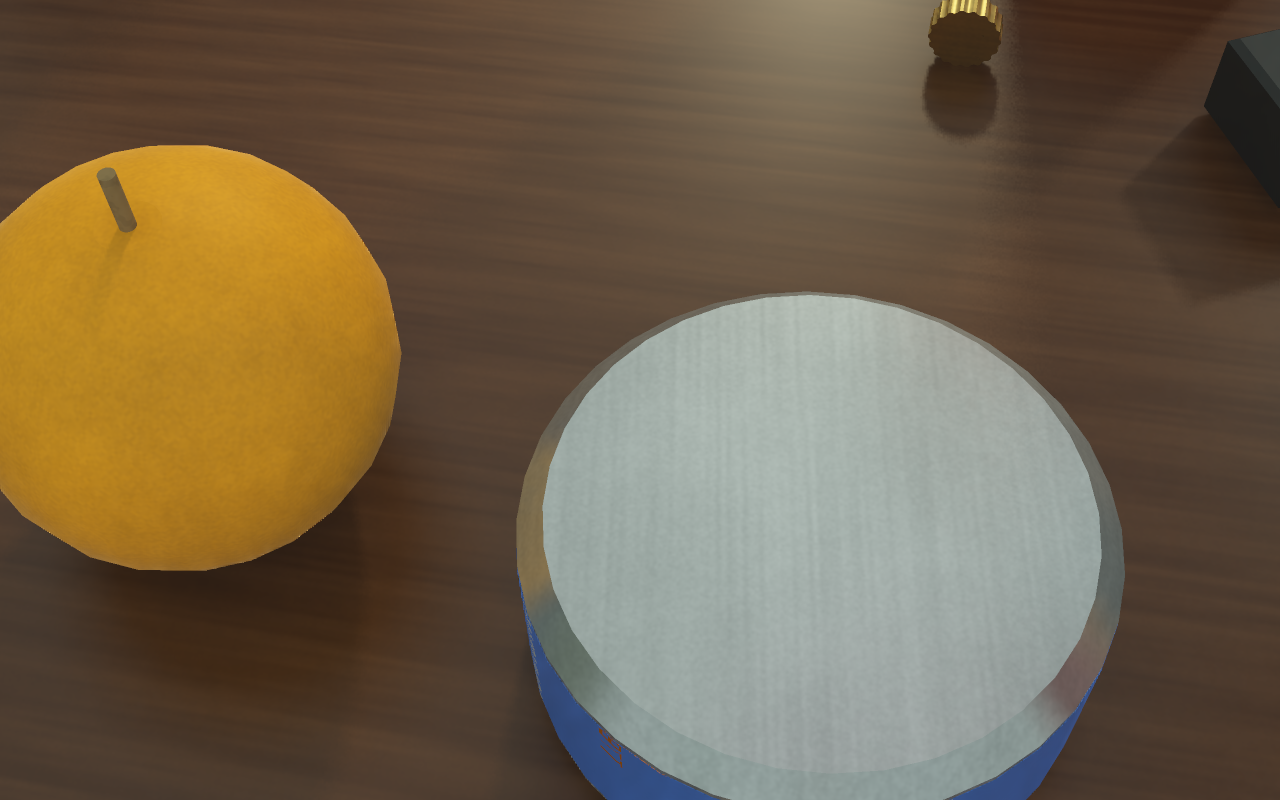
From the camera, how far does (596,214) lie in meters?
0.298

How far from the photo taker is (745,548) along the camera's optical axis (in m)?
0.214

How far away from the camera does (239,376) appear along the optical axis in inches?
8.40

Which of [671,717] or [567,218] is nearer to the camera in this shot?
[671,717]

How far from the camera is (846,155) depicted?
1.002 ft

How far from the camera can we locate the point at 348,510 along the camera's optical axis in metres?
0.260

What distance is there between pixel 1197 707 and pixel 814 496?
0.071m

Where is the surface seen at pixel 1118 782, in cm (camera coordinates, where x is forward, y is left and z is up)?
(23.0, -7.0, -5.6)

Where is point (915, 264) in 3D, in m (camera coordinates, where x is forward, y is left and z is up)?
(0.289, -0.051, 0.025)

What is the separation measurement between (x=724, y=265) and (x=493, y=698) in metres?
0.094

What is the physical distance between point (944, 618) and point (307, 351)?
94mm

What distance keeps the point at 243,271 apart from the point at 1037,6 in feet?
0.623

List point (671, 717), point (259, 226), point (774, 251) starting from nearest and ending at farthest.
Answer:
point (671, 717)
point (259, 226)
point (774, 251)

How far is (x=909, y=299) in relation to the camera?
0.284m

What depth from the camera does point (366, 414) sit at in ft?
0.757

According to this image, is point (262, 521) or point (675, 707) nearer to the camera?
point (675, 707)

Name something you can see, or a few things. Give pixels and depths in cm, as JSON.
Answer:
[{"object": "can", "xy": [815, 560], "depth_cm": 21.3}]

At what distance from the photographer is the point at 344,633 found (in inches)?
9.73
